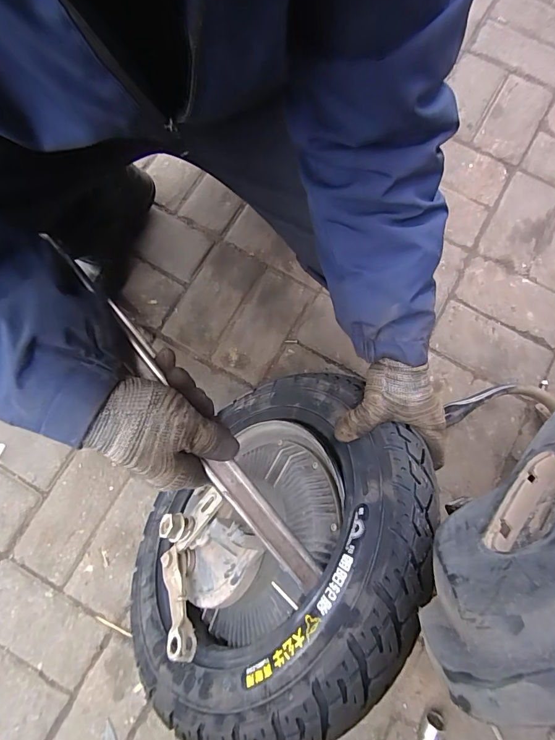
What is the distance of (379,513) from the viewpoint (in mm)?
320

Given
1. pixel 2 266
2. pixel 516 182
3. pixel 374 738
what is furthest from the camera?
pixel 516 182

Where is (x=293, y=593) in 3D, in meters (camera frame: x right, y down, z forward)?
(0.015, 0.204, 0.365)

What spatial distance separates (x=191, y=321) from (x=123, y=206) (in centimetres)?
20.1

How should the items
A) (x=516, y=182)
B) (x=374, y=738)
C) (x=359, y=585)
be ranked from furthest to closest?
1. (x=516, y=182)
2. (x=374, y=738)
3. (x=359, y=585)

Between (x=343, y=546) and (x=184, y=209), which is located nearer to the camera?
(x=343, y=546)

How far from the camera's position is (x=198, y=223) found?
2.381 ft

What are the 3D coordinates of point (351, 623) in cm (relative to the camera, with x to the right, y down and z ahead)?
(5.4, 18.2, 28.6)

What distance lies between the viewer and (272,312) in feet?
2.236

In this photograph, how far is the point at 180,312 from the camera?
0.691 metres

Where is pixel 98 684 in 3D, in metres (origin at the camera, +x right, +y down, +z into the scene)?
(-0.253, 0.444, 0.577)

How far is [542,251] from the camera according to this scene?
2.259 feet

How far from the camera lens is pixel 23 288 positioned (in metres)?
0.258

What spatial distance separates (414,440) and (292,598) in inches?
7.19

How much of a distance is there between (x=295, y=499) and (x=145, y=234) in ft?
1.806

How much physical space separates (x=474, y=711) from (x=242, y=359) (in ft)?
1.809

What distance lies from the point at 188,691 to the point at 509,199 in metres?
0.856

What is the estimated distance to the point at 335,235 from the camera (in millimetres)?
345

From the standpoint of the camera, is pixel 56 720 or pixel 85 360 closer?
pixel 85 360

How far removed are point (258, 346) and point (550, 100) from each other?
748 millimetres

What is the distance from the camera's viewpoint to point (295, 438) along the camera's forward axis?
472 millimetres

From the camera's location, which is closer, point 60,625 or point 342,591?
point 342,591

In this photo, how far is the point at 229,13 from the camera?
16.2 cm
